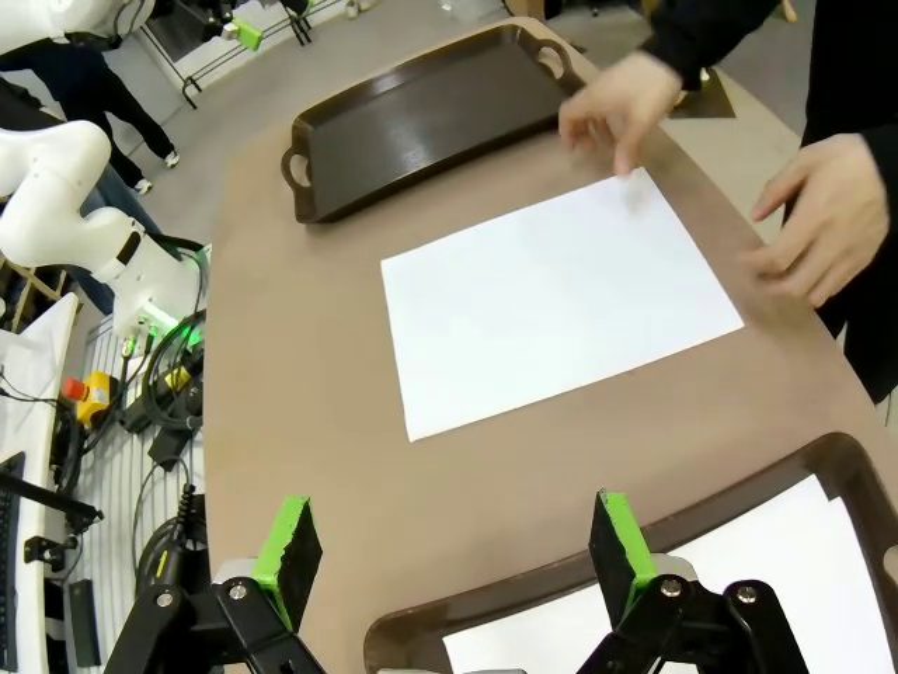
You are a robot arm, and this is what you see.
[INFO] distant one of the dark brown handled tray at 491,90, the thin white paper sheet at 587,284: dark brown handled tray
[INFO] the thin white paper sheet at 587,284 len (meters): 0.300
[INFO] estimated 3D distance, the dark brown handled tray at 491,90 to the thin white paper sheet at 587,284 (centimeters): 36.3
